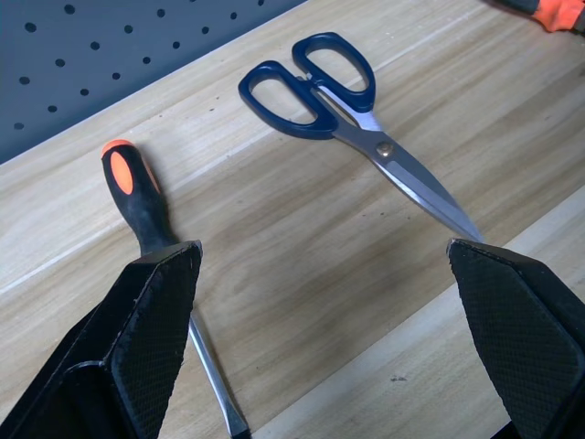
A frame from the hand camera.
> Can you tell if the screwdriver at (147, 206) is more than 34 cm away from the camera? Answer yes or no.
No
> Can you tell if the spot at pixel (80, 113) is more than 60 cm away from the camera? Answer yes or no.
No
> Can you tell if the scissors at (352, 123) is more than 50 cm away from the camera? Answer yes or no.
No
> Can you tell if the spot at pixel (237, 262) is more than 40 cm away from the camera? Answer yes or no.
No
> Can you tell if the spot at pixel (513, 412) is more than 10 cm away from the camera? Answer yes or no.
No
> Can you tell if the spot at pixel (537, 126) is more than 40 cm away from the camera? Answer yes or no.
No
